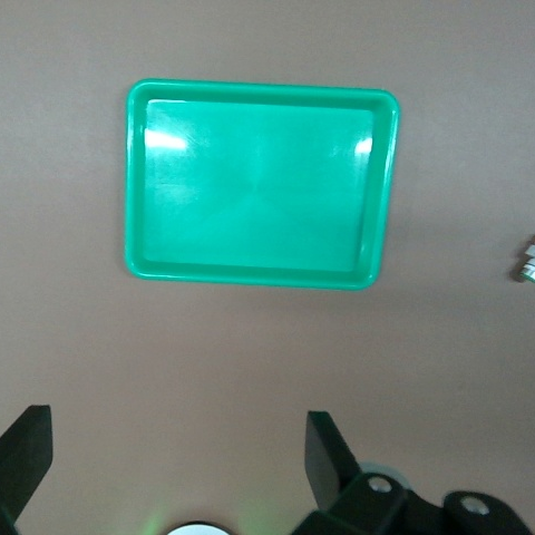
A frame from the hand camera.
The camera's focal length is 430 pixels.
### please estimate depth for the green tray
(in centimetres)
Relative to the camera, the green tray sits at a depth of 57.3 centimetres.

### How broad is the green tray in centimetres?
The width of the green tray is 33.9 centimetres.

